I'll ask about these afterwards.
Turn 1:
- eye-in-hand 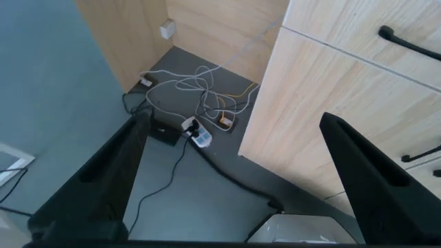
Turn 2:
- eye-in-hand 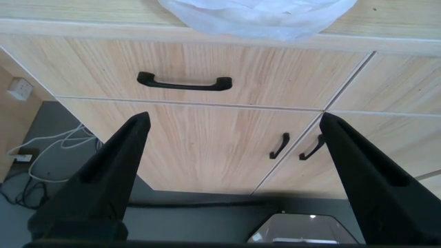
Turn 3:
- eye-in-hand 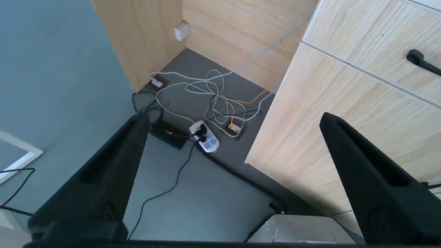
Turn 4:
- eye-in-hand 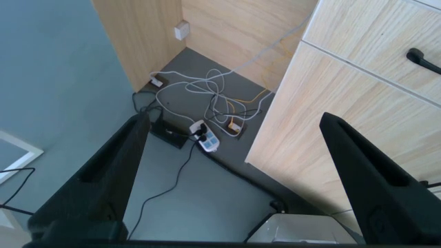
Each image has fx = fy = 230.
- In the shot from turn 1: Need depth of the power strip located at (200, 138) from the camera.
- 106.8 cm
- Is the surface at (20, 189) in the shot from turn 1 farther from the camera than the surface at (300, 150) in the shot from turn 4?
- Yes
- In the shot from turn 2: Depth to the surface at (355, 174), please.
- 9.9 cm
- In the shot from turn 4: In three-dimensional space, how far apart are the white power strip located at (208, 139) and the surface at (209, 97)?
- 23.8 cm
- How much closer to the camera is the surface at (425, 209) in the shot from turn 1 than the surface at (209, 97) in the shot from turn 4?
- 109.7 cm
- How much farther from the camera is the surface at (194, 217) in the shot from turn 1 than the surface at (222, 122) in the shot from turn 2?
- 51.4 cm
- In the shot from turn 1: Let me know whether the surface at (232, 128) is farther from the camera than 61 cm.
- Yes
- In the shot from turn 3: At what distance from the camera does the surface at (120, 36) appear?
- 91.1 cm
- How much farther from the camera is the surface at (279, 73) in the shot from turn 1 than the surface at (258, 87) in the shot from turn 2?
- 22.7 cm
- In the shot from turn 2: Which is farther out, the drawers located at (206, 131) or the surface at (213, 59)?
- The drawers located at (206, 131)
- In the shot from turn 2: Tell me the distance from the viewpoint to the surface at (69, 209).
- 7.1 cm
